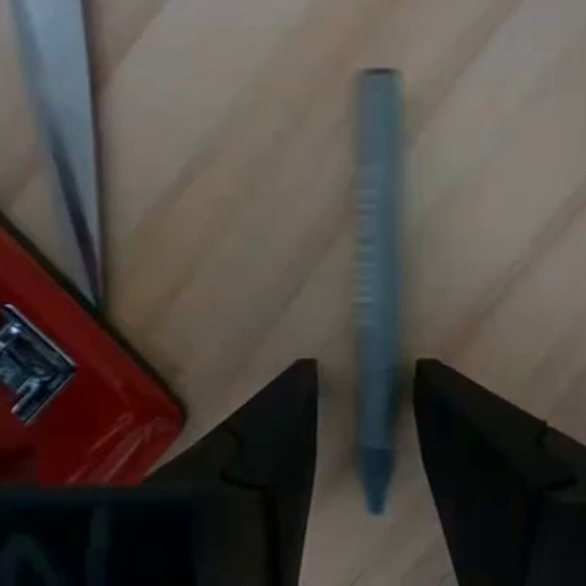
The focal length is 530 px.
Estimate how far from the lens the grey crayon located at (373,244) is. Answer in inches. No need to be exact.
Roughly 4 in
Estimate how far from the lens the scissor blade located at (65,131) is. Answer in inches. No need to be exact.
Roughly 4 in
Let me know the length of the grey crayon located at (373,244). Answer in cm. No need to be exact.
Roughly 9 cm
